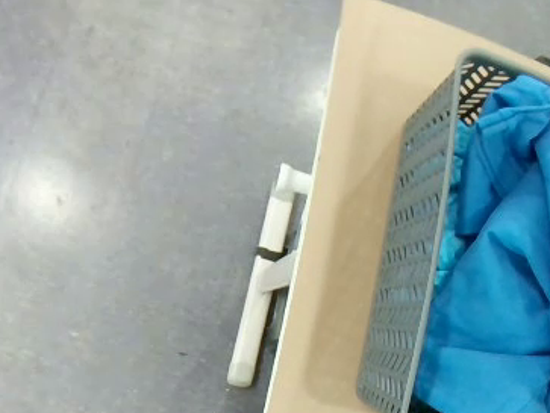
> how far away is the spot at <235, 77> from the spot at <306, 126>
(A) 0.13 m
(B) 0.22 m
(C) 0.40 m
B
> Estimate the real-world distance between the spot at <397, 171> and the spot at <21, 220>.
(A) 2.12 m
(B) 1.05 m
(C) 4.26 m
B
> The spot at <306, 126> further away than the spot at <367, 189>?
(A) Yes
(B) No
A
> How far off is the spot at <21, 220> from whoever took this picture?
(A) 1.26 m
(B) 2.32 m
A
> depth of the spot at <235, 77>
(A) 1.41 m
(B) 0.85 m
A
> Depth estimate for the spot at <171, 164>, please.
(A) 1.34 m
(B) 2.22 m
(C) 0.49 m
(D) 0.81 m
A
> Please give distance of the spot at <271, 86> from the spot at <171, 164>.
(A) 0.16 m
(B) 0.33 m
B
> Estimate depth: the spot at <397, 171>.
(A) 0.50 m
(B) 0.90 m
A
